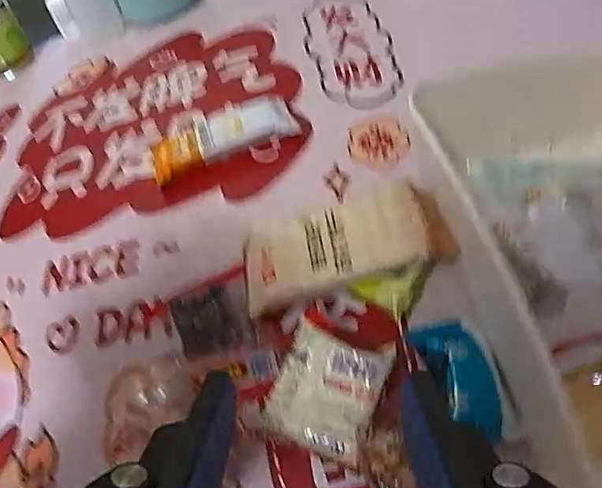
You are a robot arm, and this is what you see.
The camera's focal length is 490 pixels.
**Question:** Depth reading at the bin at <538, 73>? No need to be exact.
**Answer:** I'd estimate 285 millimeters.

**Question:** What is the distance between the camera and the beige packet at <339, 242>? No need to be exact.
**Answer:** 294 millimeters or so.

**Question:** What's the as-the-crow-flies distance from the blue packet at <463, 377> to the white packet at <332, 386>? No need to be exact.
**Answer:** That's roughly 70 millimeters.

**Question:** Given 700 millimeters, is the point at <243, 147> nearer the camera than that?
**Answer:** Yes.

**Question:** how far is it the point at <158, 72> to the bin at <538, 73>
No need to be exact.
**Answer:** Estimated: 399 millimeters.

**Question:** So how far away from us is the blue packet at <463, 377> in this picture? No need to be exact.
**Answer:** Somewhere near 238 millimeters.

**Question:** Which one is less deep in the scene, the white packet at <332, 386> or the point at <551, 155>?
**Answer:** Going with the white packet at <332, 386>.

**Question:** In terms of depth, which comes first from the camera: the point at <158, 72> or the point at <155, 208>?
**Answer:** The point at <155, 208>, it seems.

